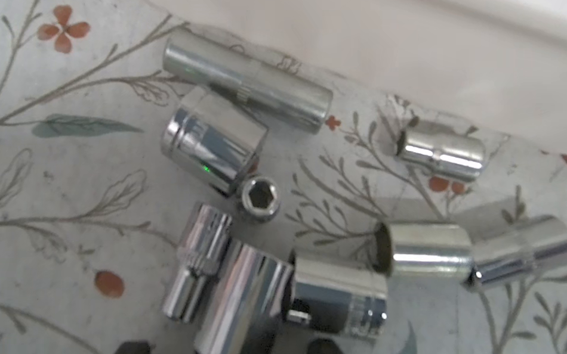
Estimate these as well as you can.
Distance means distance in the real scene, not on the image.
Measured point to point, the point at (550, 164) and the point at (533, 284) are 29 mm apart.
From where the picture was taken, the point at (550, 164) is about 114 mm away.
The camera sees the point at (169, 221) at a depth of 102 mm.
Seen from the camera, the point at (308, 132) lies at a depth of 105 mm.
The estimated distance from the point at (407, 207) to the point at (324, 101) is 34 mm.
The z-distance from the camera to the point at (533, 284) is 110 mm.
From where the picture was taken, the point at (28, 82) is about 101 mm away.
